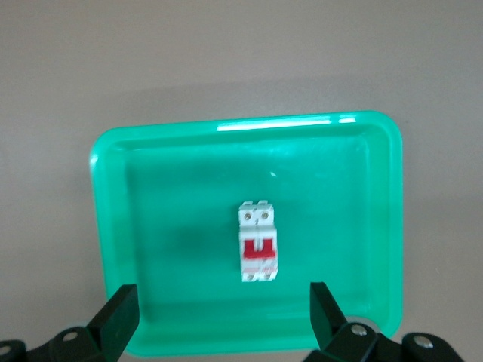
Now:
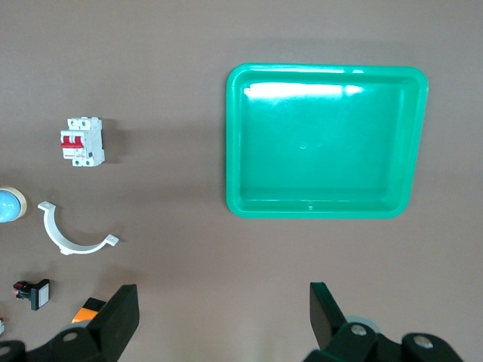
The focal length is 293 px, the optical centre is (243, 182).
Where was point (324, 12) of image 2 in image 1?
[229, 45]
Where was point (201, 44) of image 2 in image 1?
[60, 107]
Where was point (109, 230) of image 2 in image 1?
out of view
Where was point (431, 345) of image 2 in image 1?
on the gripper
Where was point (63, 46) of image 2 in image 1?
out of view
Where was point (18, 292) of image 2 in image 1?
out of view
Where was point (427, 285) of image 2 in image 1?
out of view
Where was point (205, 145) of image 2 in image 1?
[83, 248]
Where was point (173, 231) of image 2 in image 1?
out of view
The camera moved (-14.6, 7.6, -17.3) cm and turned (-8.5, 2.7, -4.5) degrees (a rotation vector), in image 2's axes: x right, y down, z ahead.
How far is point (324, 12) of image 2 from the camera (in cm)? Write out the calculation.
Match in image 1: (229, 45)
Lens distortion: small
Corrected for the turn = (229, 45) rotated by (8.5, -2.7, 4.5) degrees = (227, -14)
Shift in x = 227 - 324 = -97 px
Pixels from centre = 227 - 243 = -16 px
Depth = (focal length · move right - pixels from centre · move ahead) / shift = (293 · (-14.6) - (-16) · (-17.3)) / (-97) = (-4277.8 - 276.8) / (-97) = -4554.6 / (-97) = 47.0 cm
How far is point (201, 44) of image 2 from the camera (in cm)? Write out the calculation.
Match in image 1: (60, 107)
Lens distortion: small
Corrected for the turn = (60, 107) rotated by (8.5, -2.7, 4.5) degrees = (38, 39)
Shift in x = 38 - 201 = -163 px
Pixels from centre = 38 - 243 = -205 px
Depth = (focal length · move right - pixels from centre · move ahead) / shift = (293 · (-14.6) - (-205) · (-17.3)) / (-163) = (-4277.8 - 3546.5) / (-163) = -7824.3 / (-163) = 48.0 cm
